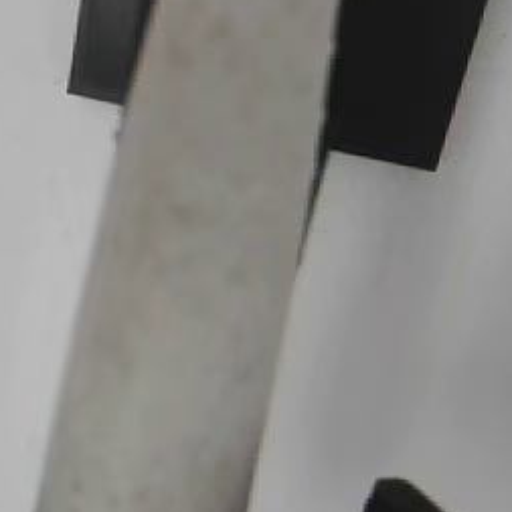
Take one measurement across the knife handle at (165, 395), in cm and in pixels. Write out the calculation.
True size ≈ 1.7 cm
Edge pixels: (65, 374), (265, 416)
Size in pixels = √((265 - 65)² + (416 - 374)²) = 204 px
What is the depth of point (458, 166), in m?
0.203
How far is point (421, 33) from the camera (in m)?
0.191
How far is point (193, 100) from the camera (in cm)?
6.9
